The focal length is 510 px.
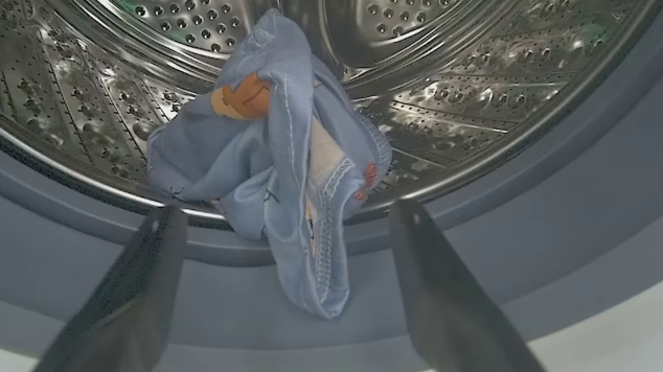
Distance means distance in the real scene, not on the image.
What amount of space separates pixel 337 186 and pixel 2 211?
12.6 centimetres

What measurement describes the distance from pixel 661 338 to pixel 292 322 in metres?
0.14

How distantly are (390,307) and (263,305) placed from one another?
49mm

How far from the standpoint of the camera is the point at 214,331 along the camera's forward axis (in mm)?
202

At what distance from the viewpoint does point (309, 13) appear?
45.8cm

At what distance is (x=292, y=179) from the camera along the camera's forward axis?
0.19 m

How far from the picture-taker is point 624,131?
17.8cm

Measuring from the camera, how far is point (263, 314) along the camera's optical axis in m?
0.21

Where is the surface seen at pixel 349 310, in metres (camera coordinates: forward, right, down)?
(0.206, 0.007, 0.048)

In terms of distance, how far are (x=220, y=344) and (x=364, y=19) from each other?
1.166 feet

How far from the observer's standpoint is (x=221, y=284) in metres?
0.21

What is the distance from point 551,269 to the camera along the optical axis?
18.5cm

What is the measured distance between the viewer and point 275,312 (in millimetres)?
206

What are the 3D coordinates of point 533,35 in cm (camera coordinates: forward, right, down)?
(40.8, 16.0, -11.9)

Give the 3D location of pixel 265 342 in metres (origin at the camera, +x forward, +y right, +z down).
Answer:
(0.200, -0.025, 0.058)

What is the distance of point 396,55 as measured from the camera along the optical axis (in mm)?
496

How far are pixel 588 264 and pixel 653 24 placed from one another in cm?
8.3

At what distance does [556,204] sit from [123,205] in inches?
7.12
